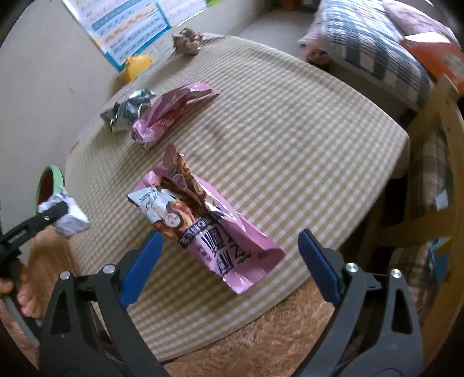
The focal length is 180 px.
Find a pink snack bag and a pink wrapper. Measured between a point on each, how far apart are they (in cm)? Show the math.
Pink snack bag: at (181, 204), depth ~ 14.5 cm
Pink wrapper: at (165, 111), depth ~ 22.4 cm
Gap across the image ~ 12.7 cm
Depth gap = 22.4 - 14.5 = 7.9 cm
Distance = sqrt(gap across the image**2 + depth gap**2) = sqrt(12.7**2 + 7.9**2) = 15.0 cm
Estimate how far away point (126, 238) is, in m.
0.197
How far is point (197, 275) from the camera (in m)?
0.161
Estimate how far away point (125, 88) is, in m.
0.350
